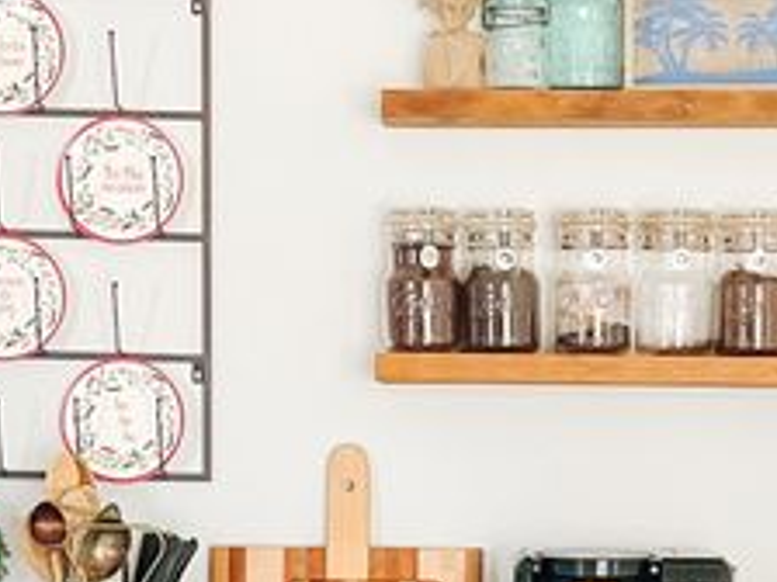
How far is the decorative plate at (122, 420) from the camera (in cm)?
340.6
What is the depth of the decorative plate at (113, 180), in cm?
337.9
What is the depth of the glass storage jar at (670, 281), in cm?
329.7
